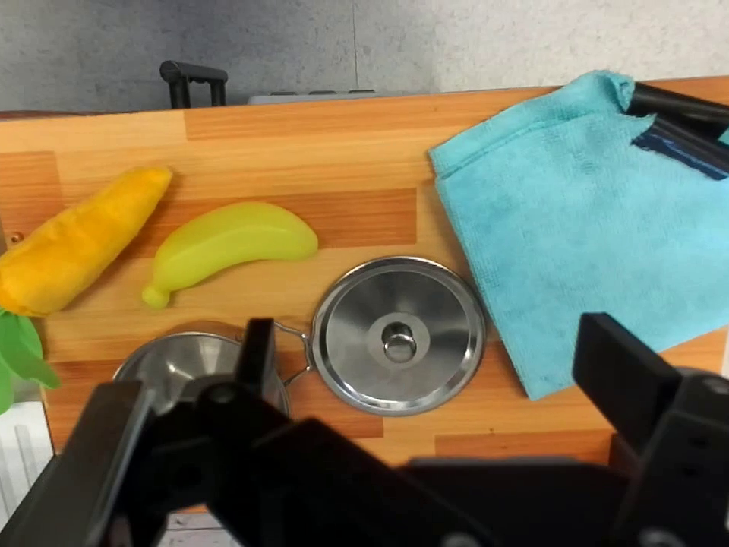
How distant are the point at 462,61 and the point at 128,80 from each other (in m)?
0.48

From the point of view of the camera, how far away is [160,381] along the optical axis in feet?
1.04

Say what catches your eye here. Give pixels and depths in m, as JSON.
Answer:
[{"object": "yellow banana", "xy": [232, 243], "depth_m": 0.278}, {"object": "orange toy carrot", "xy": [80, 238], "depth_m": 0.268}, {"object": "blue cloth", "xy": [608, 228], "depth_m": 0.286}, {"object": "shiny silver lid", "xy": [399, 341], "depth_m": 0.316}]

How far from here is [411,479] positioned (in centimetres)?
8.5

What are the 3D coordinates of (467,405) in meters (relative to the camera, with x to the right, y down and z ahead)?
(0.060, 0.077, 0.331)

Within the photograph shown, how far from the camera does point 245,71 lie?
802mm

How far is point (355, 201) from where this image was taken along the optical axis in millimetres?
297

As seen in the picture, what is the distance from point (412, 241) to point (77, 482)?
0.768ft

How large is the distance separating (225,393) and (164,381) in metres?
0.23

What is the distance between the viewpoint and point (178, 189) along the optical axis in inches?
11.50

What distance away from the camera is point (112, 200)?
0.27 m

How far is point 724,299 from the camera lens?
277mm

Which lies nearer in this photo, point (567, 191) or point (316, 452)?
point (316, 452)

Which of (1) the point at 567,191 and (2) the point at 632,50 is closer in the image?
(1) the point at 567,191

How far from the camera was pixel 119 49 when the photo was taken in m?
0.79

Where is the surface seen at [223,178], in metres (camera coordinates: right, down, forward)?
(-0.075, -0.050, 0.291)

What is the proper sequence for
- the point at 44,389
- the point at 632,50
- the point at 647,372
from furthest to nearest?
the point at 632,50, the point at 44,389, the point at 647,372

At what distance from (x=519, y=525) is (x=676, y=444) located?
0.03m
